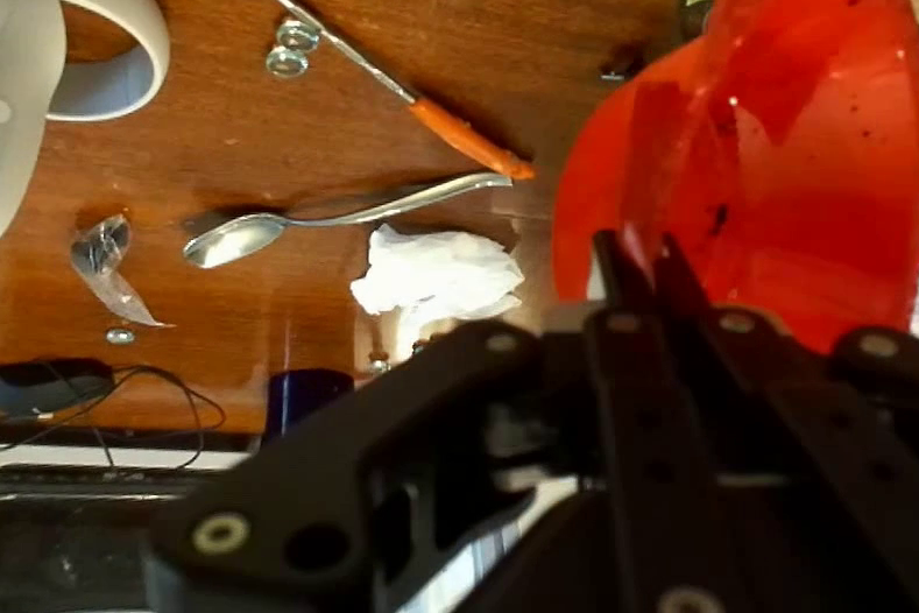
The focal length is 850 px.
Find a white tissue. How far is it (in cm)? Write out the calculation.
Pixel: (447, 276)
Edge pixels: (361, 279), (511, 292)
Size in pixels = √((511 − 361)² + (292 − 279)²) = 151 px
Actual size ≈ 10.9 cm
Depth = focal length × actual size / size in pixels = 850 × 10.9 / 151 = 61.4 cm
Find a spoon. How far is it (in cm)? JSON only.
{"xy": [230, 241], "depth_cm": 53.6}
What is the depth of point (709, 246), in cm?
21.5
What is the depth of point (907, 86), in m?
0.20
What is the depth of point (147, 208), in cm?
53.2
